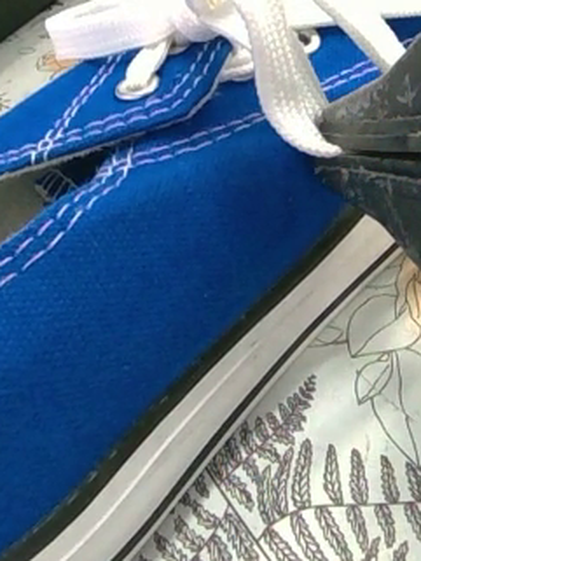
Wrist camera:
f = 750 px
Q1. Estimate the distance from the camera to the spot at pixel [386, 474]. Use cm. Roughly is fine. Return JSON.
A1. {"estimate_cm": 15}

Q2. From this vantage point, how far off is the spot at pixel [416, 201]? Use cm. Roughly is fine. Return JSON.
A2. {"estimate_cm": 9}

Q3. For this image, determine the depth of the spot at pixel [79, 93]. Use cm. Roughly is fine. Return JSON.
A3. {"estimate_cm": 16}

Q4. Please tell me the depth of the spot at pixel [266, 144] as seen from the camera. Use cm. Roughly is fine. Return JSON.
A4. {"estimate_cm": 14}

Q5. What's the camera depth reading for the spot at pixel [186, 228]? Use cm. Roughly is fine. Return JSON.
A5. {"estimate_cm": 14}

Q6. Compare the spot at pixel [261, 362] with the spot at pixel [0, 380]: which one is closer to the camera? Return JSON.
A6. {"estimate": "spot at pixel [0, 380]"}

